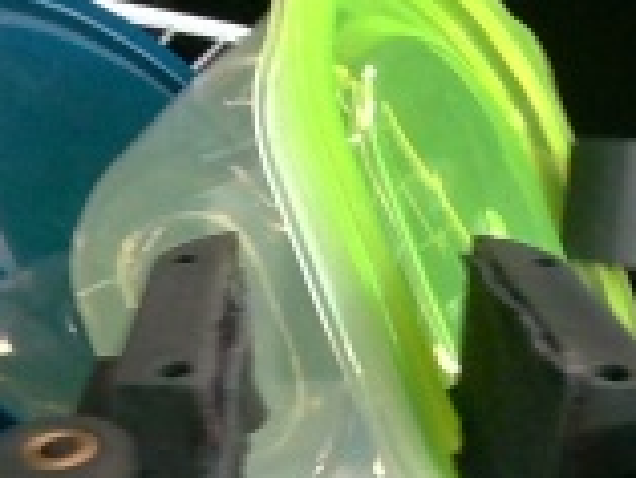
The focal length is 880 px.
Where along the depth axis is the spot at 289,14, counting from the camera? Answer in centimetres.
13.1 centimetres
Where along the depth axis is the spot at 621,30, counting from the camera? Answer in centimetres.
110.5 centimetres
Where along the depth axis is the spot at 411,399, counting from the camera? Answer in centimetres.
11.4 centimetres
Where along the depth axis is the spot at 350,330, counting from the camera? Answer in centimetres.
11.4 centimetres
